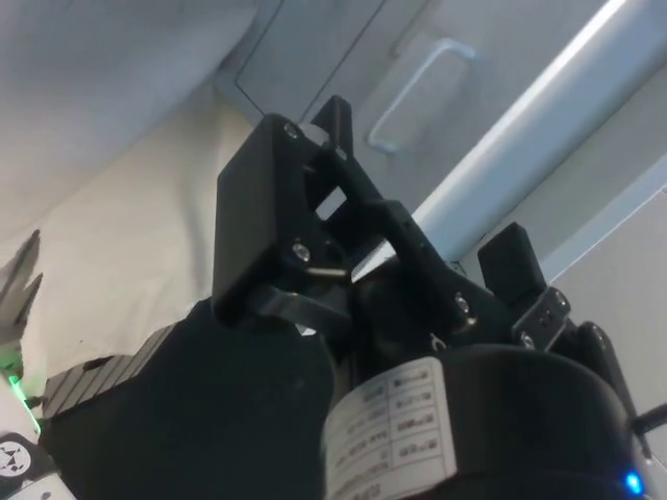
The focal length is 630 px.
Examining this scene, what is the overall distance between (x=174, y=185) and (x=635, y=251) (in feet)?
3.142

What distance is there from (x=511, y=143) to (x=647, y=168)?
0.304ft

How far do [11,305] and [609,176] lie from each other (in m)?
0.576

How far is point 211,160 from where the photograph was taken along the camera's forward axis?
28.06 inches

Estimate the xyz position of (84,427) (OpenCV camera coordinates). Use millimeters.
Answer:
(-434, 289, 1108)

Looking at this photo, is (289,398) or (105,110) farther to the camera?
(289,398)

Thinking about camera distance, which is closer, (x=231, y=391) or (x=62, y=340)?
(x=62, y=340)

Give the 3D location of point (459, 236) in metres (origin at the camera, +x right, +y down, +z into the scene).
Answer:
(0.106, -0.021, 0.542)

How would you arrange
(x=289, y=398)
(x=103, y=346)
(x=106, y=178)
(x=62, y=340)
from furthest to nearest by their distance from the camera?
1. (x=289, y=398)
2. (x=103, y=346)
3. (x=62, y=340)
4. (x=106, y=178)

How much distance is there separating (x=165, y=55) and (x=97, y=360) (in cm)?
62.4

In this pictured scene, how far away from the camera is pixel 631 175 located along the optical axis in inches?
17.27

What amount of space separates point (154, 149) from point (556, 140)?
0.373m

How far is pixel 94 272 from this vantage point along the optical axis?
741 millimetres

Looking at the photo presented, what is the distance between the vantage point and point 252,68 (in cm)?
57.9

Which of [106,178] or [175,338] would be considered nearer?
[106,178]

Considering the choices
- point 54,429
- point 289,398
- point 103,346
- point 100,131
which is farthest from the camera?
point 289,398

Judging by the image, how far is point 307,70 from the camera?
550 mm

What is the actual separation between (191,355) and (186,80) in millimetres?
794

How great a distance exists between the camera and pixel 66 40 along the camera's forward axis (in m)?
0.440

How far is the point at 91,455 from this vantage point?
109.1cm

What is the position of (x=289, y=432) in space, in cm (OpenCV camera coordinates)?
(-9.1, 33.7, 124.7)

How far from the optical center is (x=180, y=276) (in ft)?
3.057

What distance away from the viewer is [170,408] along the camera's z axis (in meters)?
1.189
